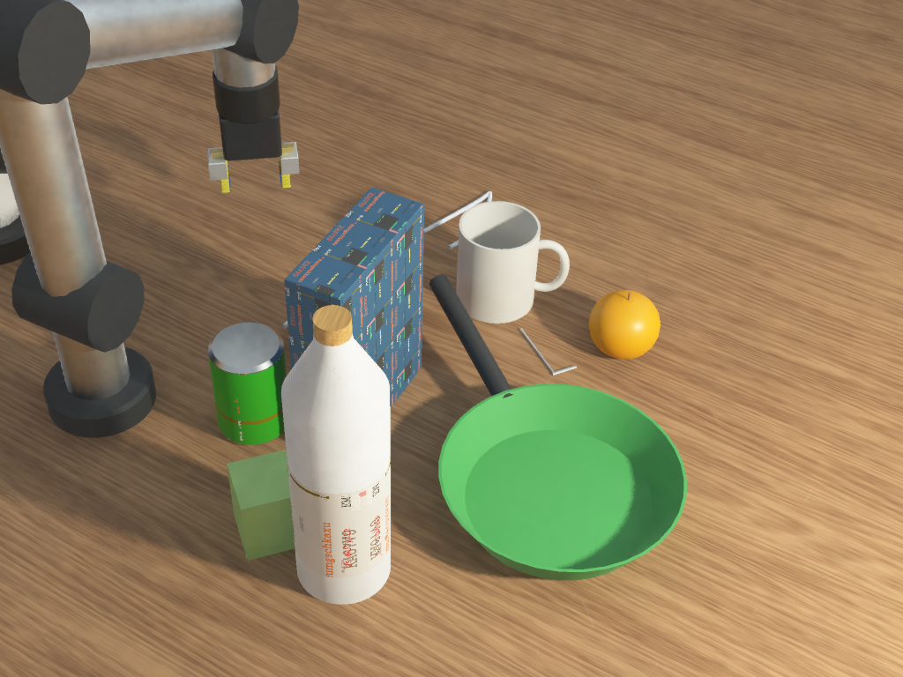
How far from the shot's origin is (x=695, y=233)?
5.120 ft

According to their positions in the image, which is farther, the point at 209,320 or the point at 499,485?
the point at 209,320

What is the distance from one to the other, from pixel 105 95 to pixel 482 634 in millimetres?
1021

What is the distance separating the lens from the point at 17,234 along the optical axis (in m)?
1.46

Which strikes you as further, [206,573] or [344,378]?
[206,573]

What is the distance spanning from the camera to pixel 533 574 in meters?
1.16

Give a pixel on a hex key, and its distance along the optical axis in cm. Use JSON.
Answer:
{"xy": [543, 360], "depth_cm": 137.7}

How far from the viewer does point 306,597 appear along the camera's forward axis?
1140mm

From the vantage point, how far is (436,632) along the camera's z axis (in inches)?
43.95

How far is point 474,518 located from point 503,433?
0.11 m

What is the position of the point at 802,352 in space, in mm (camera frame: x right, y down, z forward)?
(395, 15, 1404)

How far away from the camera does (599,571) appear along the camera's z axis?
1.13 m

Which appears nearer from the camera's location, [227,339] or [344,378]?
[344,378]

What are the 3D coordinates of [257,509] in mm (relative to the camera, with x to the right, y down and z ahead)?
(-176, 155, 1126)

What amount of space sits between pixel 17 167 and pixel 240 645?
0.46 m

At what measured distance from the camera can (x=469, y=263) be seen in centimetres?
138.3

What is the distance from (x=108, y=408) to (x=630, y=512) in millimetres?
533

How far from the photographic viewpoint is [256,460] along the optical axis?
116.2 centimetres

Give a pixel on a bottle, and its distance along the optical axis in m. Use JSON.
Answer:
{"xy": [339, 463], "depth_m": 1.005}
